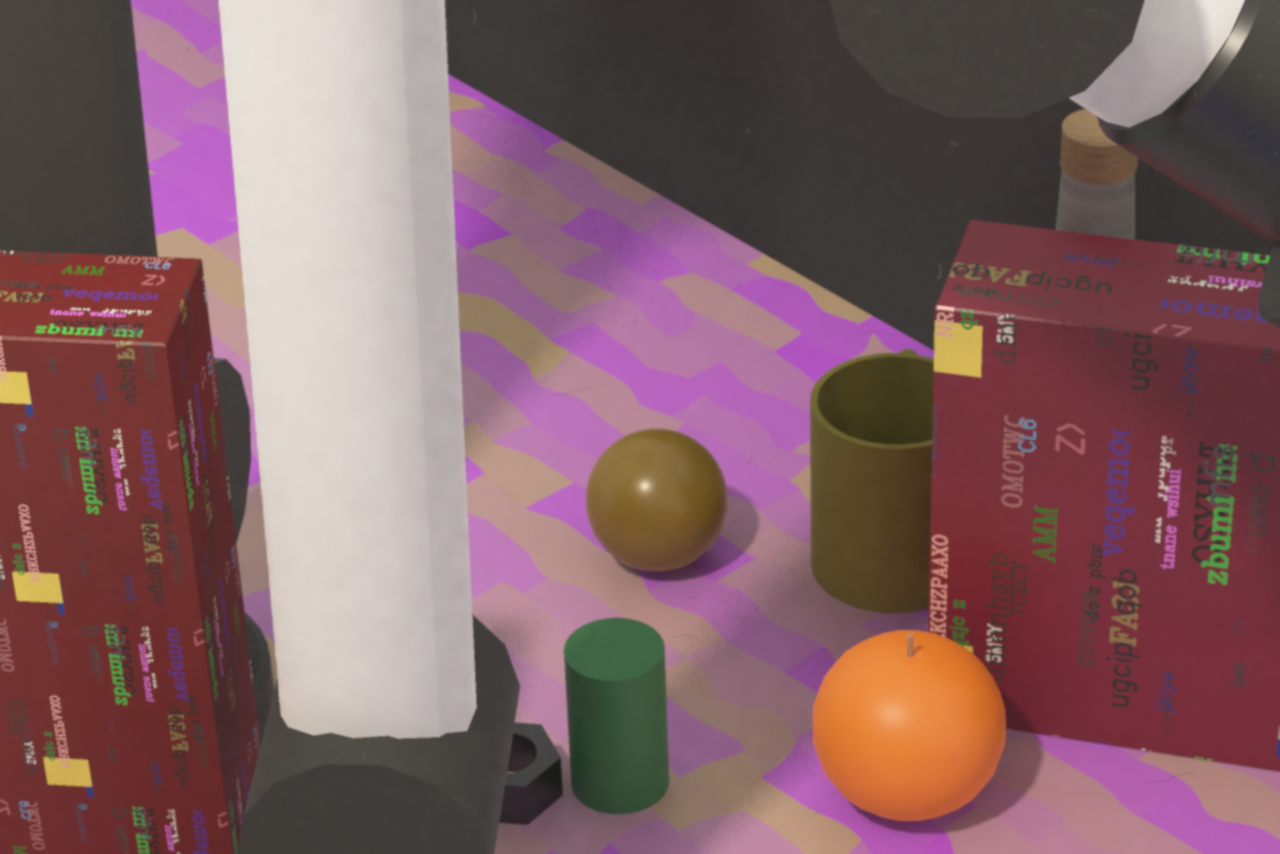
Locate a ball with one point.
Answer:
[656,499]

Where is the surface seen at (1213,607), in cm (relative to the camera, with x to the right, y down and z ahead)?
(22.4, 7.0, 136.0)

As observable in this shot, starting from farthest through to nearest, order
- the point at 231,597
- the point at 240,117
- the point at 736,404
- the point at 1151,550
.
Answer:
the point at 736,404
the point at 1151,550
the point at 231,597
the point at 240,117

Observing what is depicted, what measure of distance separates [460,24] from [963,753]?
751 mm

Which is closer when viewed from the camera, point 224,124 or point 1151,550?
point 1151,550

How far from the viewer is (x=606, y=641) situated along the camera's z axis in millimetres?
1370

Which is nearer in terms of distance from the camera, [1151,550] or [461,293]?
[1151,550]

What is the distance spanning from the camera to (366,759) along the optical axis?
1159 mm

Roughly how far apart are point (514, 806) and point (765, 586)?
7.22 inches

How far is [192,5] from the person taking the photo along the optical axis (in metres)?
1.962

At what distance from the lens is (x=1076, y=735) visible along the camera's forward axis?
141.6 cm

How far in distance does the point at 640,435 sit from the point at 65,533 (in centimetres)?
35.9

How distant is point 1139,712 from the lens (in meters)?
1.400

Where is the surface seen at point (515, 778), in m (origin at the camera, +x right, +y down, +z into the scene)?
(-0.049, 0.139, 1.378)

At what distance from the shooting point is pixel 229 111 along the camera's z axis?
106.3 centimetres

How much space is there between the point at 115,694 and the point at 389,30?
1.063 feet

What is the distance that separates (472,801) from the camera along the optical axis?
3.843ft

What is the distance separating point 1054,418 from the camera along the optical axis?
133.1cm
